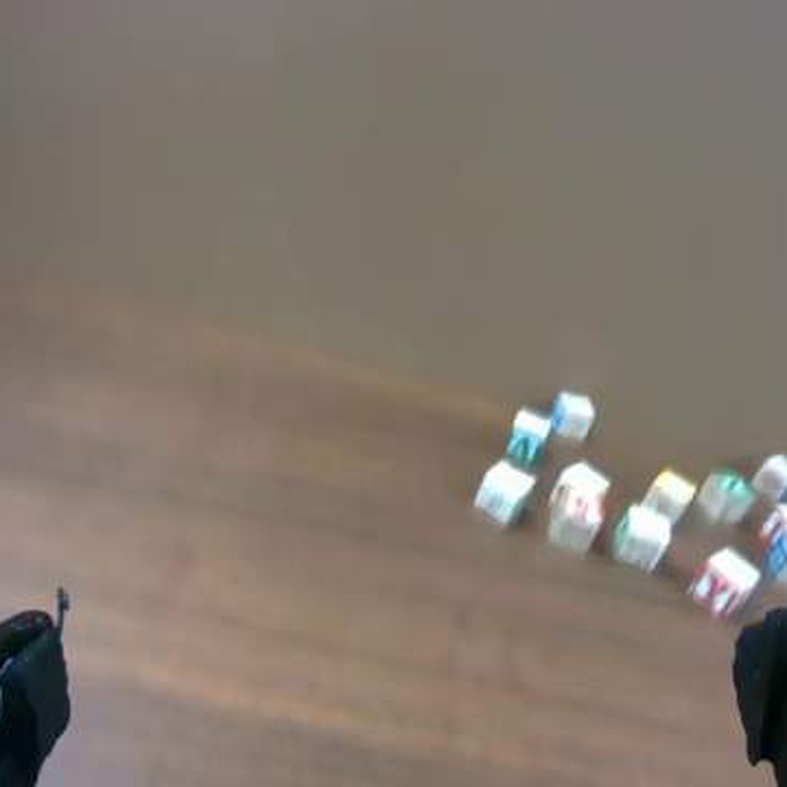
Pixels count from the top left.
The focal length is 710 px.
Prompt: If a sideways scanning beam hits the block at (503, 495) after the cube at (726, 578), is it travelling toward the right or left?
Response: Left.

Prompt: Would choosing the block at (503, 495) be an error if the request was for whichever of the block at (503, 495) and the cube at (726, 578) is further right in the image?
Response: Yes.

